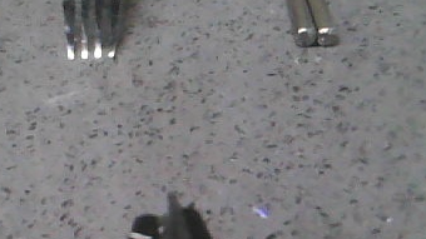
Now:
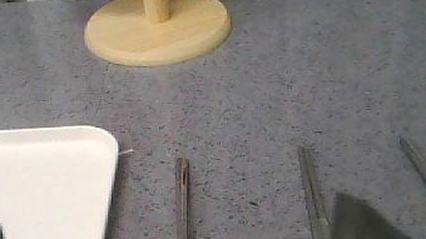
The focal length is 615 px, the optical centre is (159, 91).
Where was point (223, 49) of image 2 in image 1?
out of view
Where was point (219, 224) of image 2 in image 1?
out of view
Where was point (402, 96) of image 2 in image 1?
out of view
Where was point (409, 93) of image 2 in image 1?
out of view
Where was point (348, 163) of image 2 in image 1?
out of view
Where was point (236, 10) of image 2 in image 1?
out of view
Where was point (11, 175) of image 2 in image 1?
out of view
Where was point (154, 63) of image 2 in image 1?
out of view
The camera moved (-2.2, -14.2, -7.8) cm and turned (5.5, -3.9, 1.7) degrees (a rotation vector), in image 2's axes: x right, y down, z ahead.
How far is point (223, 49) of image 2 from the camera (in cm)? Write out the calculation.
Same point in image 1: out of view, so can't triangulate
Depth by eye ≈ 57.9 cm
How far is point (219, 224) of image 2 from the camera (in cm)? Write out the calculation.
Same point in image 1: out of view, so can't triangulate
Depth by eye ≈ 39.6 cm
